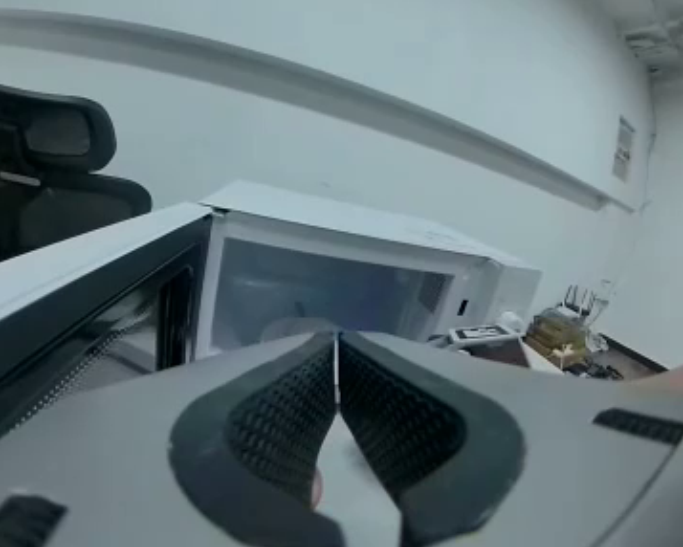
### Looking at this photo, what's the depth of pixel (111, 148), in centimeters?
It's roughly 42.1 cm from the lens.

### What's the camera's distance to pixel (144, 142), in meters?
About 1.044 m.

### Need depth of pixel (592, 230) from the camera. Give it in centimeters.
223.4 cm from the camera.

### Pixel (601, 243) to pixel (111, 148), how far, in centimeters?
approx 361.0 cm

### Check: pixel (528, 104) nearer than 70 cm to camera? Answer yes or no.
no

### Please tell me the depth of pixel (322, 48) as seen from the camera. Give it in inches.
Depth: 38.1 in.

